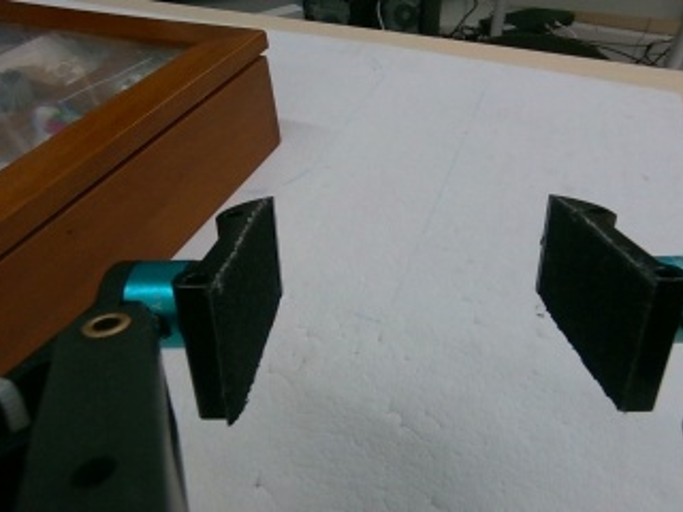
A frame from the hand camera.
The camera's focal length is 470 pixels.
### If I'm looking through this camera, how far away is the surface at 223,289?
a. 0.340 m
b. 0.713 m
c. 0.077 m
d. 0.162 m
c

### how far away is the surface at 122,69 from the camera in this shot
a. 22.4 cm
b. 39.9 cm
a

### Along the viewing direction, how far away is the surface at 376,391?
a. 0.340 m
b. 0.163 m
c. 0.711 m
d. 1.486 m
b

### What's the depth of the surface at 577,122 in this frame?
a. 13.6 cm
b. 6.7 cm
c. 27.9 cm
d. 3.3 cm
c

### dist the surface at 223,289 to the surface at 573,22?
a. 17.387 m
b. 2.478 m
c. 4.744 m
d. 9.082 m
b

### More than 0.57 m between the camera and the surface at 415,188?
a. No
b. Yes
a

